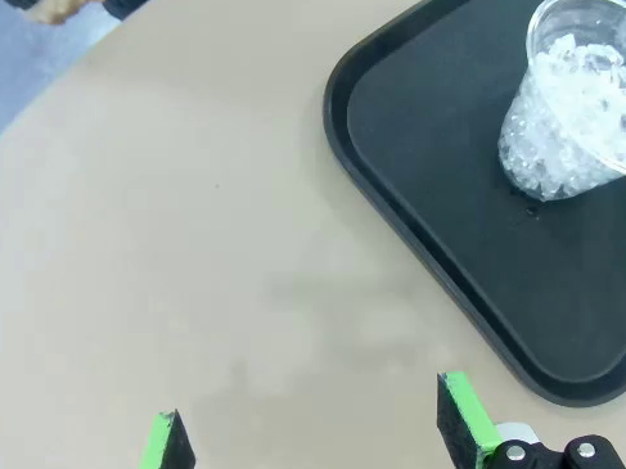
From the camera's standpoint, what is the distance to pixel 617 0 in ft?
0.547

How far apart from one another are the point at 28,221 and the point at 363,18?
0.271 metres

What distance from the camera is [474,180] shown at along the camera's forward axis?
26.8cm

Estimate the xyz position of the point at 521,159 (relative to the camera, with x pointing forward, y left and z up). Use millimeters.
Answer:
(237, -114, 43)

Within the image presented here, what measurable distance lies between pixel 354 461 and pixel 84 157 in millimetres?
264

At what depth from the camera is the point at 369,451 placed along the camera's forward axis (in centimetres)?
24.6

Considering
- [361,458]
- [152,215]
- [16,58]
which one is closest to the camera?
[361,458]

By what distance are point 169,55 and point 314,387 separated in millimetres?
241

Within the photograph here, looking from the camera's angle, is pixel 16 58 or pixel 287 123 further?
pixel 16 58

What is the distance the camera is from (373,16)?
0.964 ft

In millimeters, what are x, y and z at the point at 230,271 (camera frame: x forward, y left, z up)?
(270, 49, -22)

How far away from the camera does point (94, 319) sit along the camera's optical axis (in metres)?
0.271

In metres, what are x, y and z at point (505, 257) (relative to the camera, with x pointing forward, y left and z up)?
(0.258, -0.114, -0.012)

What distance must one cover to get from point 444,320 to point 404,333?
24 millimetres

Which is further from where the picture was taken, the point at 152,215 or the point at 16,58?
the point at 16,58

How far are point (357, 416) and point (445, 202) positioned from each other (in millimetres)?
135

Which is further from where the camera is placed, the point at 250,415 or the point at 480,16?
the point at 480,16

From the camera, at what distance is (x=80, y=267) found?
0.912ft

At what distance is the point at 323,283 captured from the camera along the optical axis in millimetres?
265

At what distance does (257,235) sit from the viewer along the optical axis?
0.895 ft

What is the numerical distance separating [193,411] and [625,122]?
0.946 feet

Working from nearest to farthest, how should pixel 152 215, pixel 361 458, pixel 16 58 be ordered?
pixel 361 458 → pixel 152 215 → pixel 16 58

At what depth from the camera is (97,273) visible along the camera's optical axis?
277mm
